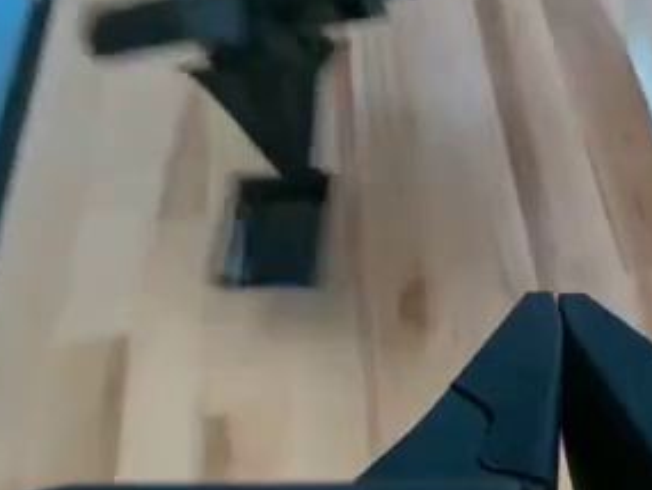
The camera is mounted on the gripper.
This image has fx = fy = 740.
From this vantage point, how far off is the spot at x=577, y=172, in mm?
It's 396 mm away.
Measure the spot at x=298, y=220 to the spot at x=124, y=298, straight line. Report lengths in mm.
roughly 123 mm
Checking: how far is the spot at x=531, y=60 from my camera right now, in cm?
Somewhere near 44.9 cm.
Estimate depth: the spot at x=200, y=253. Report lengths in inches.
The depth is 17.8 in.
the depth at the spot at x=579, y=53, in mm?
Roughly 438 mm.
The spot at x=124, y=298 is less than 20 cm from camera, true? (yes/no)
No
